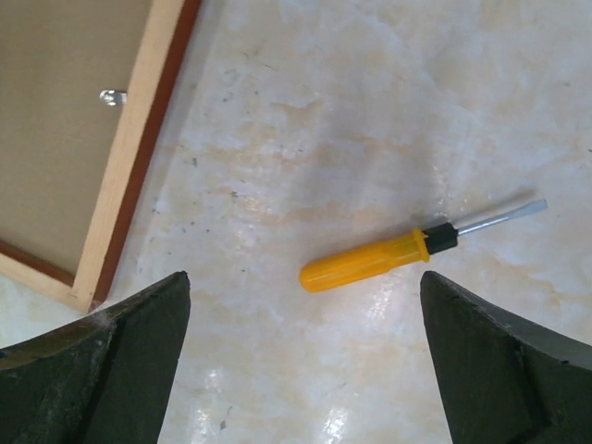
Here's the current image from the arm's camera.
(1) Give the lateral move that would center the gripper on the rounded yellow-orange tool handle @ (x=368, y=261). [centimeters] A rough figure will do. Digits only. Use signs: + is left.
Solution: -3
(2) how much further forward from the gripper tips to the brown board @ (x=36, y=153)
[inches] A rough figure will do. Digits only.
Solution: 4
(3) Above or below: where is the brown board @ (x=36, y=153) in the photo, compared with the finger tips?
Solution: Above
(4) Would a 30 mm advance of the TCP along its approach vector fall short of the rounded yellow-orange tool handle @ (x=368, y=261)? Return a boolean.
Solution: True
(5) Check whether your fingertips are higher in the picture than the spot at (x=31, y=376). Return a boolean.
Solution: True
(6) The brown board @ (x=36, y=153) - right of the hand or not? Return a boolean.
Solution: False
